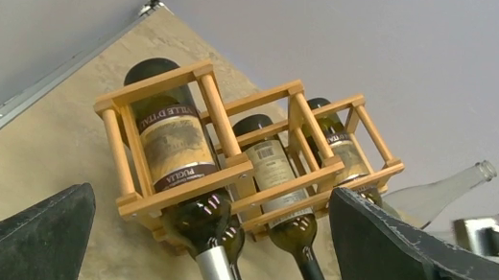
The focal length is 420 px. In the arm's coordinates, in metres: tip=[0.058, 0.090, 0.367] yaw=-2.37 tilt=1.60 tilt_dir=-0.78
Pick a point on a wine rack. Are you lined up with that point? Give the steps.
Wine rack: at (140, 202)
Where the gripper would land if lowered straight down: below the image
Error right in the image ~ 0.049 m
Error up in the image ~ 0.119 m
Image right, in the arm's axes = (cos(yaw), sin(yaw)) = (cos(-2.37), sin(-2.37)) = (-0.717, -0.697)
Image up, in the arm's axes = (-sin(yaw), cos(yaw)) = (0.697, -0.717)
Move = error right * image right + error up * image up = 0.049 * (-0.717, -0.697) + 0.119 * (0.697, -0.717) = (0.048, -0.119) m
New position = tip + move = (0.058, 0.090) + (0.048, -0.119) = (0.106, -0.029) m
Distance to move = sqrt(0.048**2 + (-0.119)**2) = 0.128 m
Lined up (within 0.02 m)? 0.128 >= 0.02, so no
